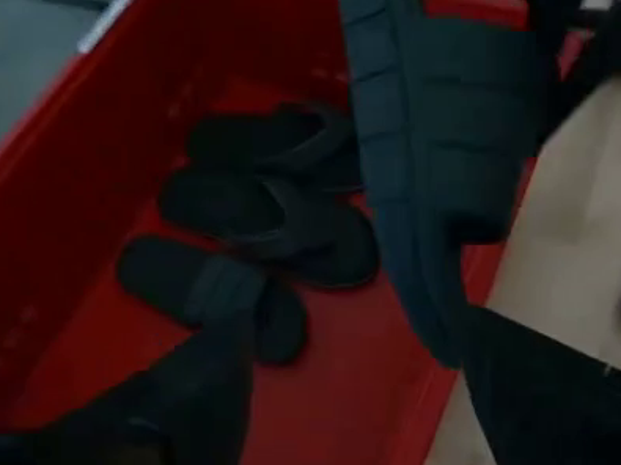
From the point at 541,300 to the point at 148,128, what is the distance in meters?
0.47

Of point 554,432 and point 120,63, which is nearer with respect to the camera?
point 554,432

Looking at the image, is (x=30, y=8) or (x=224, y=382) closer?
(x=224, y=382)

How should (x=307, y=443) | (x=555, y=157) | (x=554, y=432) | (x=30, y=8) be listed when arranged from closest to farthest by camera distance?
(x=554, y=432), (x=307, y=443), (x=555, y=157), (x=30, y=8)

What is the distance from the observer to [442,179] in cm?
17.5

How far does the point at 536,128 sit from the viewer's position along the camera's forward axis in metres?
0.19

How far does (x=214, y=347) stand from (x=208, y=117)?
2.050 feet

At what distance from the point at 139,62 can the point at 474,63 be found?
452mm

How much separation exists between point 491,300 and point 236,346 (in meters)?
0.50

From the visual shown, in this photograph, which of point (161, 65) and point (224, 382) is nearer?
point (224, 382)

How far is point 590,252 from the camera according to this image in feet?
1.76

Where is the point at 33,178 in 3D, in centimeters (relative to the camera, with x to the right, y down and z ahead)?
(-26.0, -5.1, 47.7)

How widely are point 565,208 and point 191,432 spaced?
587 millimetres

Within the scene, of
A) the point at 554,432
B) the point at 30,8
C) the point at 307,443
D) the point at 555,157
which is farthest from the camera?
the point at 30,8

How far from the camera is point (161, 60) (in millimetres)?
567

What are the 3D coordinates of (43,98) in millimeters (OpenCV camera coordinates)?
(-248, -125, 474)

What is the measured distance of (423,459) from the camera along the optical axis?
303 mm

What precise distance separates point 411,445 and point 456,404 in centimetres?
21.0

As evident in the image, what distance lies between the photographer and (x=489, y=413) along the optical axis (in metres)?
0.09

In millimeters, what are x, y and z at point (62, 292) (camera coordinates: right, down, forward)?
(-275, 67, 561)

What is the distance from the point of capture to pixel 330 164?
1.999 ft

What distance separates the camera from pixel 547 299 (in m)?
0.52

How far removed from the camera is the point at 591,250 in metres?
0.54
